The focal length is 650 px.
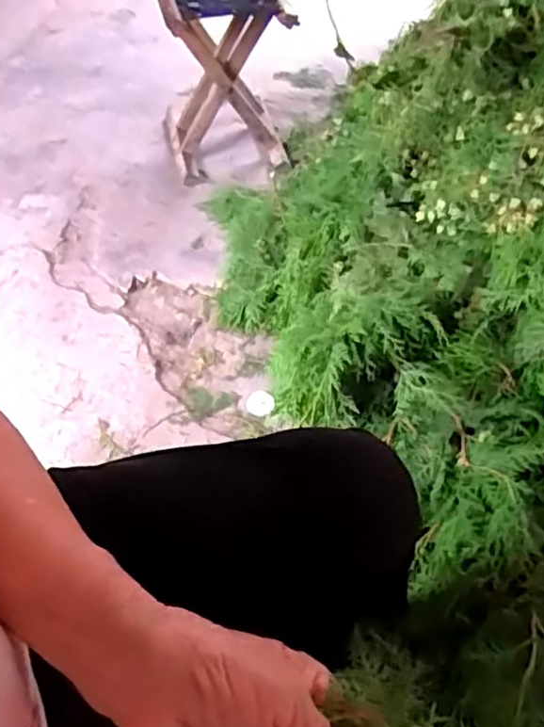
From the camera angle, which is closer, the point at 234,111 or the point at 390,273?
the point at 390,273

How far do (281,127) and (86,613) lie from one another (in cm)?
144.3

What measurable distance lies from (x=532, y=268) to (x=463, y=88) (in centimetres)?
37.6

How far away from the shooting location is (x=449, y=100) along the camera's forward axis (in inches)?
41.18

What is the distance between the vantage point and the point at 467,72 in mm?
1015

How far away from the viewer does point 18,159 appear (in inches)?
54.53

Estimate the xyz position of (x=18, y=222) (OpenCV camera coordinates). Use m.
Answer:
(-0.501, -0.277, 1.261)

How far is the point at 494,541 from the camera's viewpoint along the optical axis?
2.162ft

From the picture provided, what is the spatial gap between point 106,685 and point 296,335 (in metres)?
0.81

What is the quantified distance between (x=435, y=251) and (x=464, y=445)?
0.31 meters

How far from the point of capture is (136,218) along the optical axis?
4.230ft

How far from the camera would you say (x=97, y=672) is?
28.0 cm

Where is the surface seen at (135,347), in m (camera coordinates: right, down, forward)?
(-0.227, -0.025, 1.058)

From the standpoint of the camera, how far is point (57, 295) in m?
1.14

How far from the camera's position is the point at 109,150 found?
1383 mm

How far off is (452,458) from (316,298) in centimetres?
38.6

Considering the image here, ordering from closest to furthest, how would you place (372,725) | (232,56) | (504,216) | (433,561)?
(372,725) < (433,561) < (504,216) < (232,56)

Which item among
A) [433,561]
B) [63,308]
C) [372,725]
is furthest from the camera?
[63,308]

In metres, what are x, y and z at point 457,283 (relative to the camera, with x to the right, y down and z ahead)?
(0.253, -0.108, 0.908)

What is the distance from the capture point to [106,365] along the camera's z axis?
1.02m

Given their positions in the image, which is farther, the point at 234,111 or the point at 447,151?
the point at 234,111

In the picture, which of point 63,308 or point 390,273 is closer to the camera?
point 390,273

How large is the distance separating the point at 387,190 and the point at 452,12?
0.27 metres
